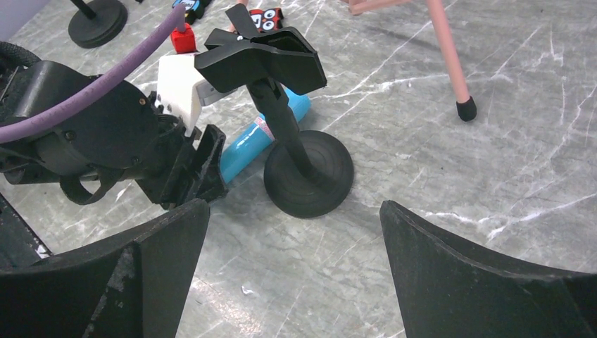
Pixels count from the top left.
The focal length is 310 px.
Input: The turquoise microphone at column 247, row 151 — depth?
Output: 14.5 inches.
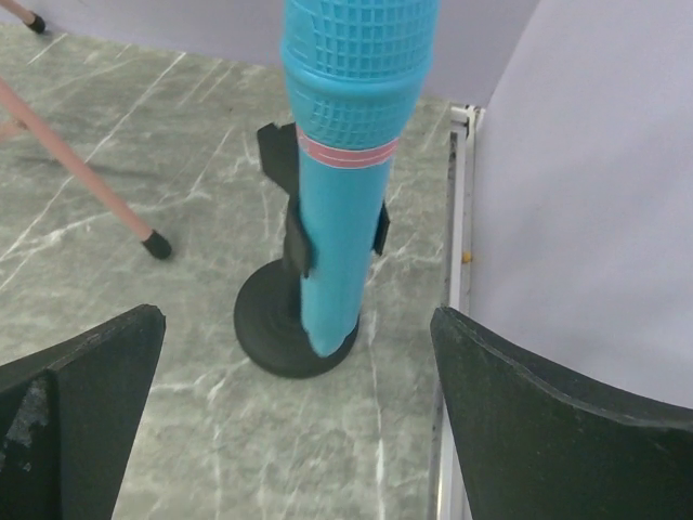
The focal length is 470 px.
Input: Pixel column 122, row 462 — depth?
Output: 4.6 inches.
